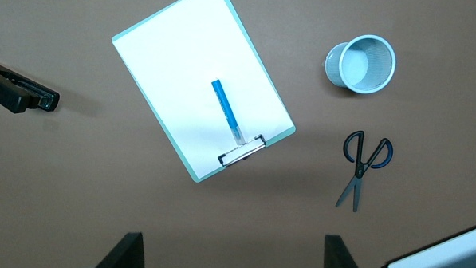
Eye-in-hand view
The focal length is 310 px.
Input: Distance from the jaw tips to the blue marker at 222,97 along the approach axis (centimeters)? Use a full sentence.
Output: Moving straight along its axis, the tool tip reaches the level of the blue marker at 222,97 after 40.6 centimeters.
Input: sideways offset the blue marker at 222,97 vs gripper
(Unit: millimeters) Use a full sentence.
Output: To be in line with the blue marker at 222,97, the fingertips should slide 49 millimeters left.
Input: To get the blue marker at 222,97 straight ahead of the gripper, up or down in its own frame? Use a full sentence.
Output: To aim directly at the blue marker at 222,97, the end effector must shift, in its own frame, up.
